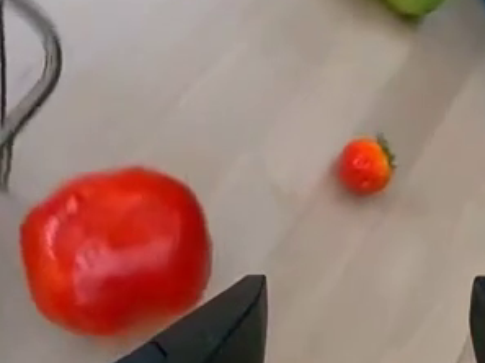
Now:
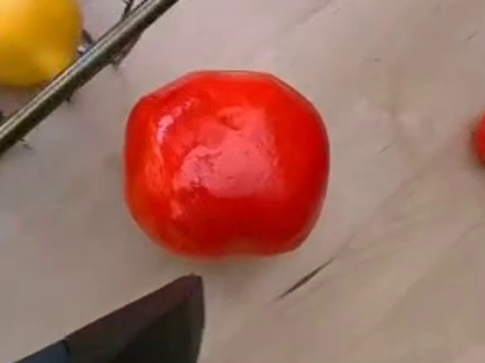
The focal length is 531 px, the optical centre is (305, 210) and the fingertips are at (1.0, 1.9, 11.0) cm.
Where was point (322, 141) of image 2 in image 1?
[197, 211]
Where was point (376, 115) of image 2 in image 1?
[248, 177]
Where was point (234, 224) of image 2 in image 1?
[133, 298]
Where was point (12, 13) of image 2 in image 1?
out of view
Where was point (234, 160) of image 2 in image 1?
[121, 245]
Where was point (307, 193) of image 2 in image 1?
[193, 257]
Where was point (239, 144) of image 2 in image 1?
[122, 230]
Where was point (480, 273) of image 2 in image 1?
[378, 287]
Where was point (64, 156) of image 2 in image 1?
out of view
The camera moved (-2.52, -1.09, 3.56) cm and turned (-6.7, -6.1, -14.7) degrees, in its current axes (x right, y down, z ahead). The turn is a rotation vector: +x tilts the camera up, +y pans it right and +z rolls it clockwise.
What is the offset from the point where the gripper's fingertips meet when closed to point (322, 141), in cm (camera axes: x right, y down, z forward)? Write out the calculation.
In image 1: (197, 211)
Lens distortion: small
Corrected for the turn = (197, 211) rotated by (6.7, 6.1, 14.7) degrees = (265, 130)
Disparity in x = 265 - 322 = -57 px
Pixels from centre = 265 - 305 = -40 px
Depth = (focal length × move right - pixels from centre × move ahead) / disparity = (531 × (-2.52) - (-40) × 3.56) / (-57) = (-1338.12 - (-142.4)) / (-57) = -1195.72 / (-57) = 21.0 cm
Right of the camera = (x - centre x) × depth / focal length = (322 - 305) × 21.0 / 531 = 0.7 cm
Down from the camera = (y - centre y) × depth / focal length = (141 - 210) × 21.0 / 531 = -2.7 cm
Offset = (right, down, depth) - fingertips = (0.7, -2.7, 21.0) - (1.0, 1.9, 11.0) = (-0.3, -4.6, 10.0) cm
Between the fingers? no
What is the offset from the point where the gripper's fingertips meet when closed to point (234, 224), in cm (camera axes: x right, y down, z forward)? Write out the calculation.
In image 1: (133, 298)
Lens distortion: small
Corrected for the turn = (133, 298) rotated by (6.7, 6.1, 14.7) degrees = (186, 197)
Disparity in x = 186 - 234 = -48 px
Pixels from centre = 186 - 305 = -119 px
Depth = (focal length × move right - pixels from centre × move ahead) / disparity = (531 × (-2.52) - (-119) × 3.56) / (-48) = (-1338.12 - (-423.64)) / (-48) = -914.48 / (-48) = 19.1 cm
Right of the camera = (x - centre x) × depth / focal length = (234 - 305) × 19.1 / 531 = -2.6 cm
Down from the camera = (y - centre y) × depth / focal length = (224 - 210) × 19.1 / 531 = 0.5 cm
Offset = (right, down, depth) - fingertips = (-2.6, 0.5, 19.1) - (1.0, 1.9, 11.0) = (-3.6, -1.4, 8.1) cm
Between the fingers? no
